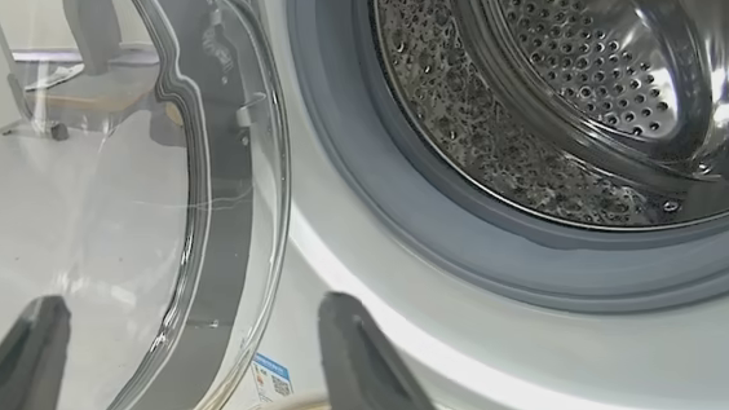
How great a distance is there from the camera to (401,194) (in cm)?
49.3

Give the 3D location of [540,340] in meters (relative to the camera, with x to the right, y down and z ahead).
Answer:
(0.113, 0.092, 0.467)

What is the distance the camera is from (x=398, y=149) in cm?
51.8

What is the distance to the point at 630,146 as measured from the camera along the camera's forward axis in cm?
73.4

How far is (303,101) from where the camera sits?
19.08 inches

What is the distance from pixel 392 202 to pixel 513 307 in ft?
0.356

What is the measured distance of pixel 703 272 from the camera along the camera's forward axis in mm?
378

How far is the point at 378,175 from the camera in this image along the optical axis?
1.619ft

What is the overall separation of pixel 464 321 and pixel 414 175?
11.4cm

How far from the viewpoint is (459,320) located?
501mm

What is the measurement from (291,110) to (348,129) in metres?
0.046

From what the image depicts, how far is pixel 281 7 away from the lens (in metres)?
0.454

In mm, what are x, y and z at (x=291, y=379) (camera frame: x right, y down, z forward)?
(-76, 183, 664)

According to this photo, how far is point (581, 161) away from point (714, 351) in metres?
0.352

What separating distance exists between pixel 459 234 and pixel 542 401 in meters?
0.126

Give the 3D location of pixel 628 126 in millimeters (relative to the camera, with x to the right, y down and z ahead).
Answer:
(255, -78, 722)

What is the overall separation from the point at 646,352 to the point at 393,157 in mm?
206

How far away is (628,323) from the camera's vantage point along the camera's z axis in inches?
16.66
